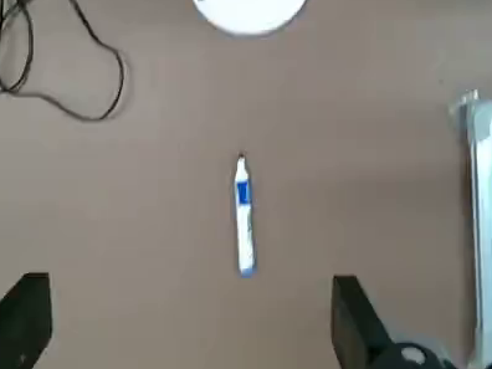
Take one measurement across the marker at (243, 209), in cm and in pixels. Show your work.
True span: about 13.5 cm
Opposite edges: (240, 155), (247, 276)
Apparent span = sqrt((247 - 240)^2 + (276 - 155)^2) = 121 px
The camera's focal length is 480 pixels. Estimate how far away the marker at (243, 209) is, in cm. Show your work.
Distance = focal length * true span / apparent span = 480 * 13.5 / 121 = 53.6 cm
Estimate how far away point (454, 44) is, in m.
0.524
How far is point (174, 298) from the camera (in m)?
0.559
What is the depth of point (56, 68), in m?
0.562
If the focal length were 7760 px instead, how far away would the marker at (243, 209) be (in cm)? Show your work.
Distance = focal length * true span / apparent span = 7760 * 13.5 / 121 = 865.8 cm
